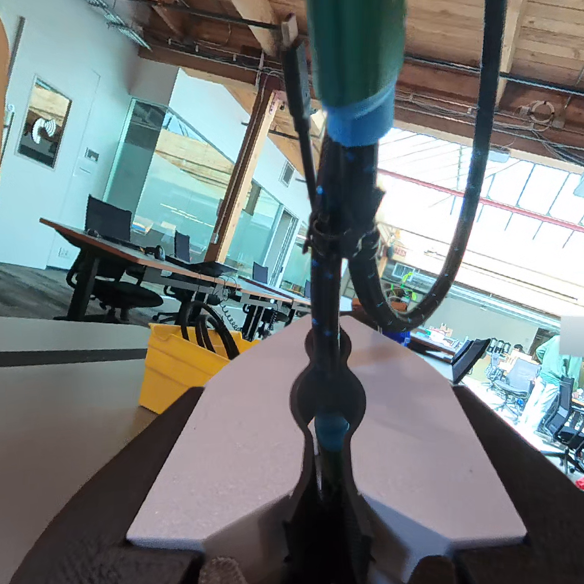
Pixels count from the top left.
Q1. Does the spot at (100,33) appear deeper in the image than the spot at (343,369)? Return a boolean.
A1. true

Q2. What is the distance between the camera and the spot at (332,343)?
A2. 10 cm

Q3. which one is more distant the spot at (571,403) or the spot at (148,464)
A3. the spot at (571,403)

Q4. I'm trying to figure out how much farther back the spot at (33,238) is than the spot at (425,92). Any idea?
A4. 76 cm

